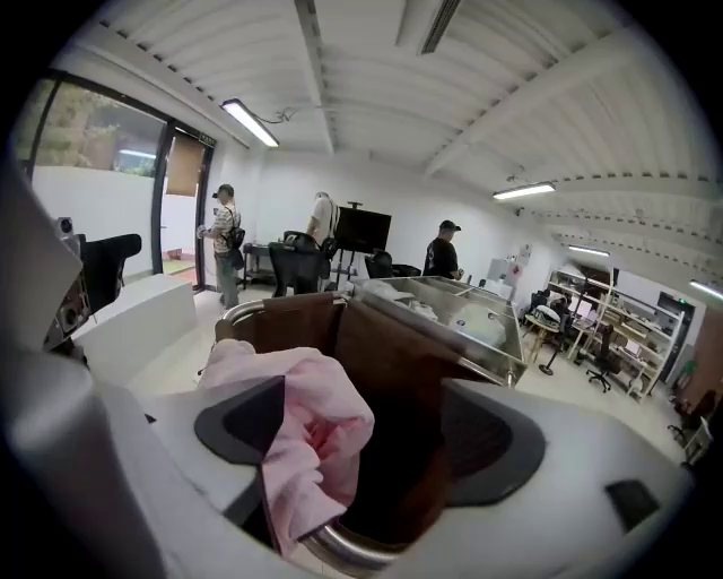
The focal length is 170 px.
point 272,182 camera depth ... 2.8m.
depth to point 289,226 ... 3.1m.
camera range to point 384,198 ... 3.0m.
point 435,244 camera depth ... 2.0m.
distance camera to point 345,155 ... 2.7m.
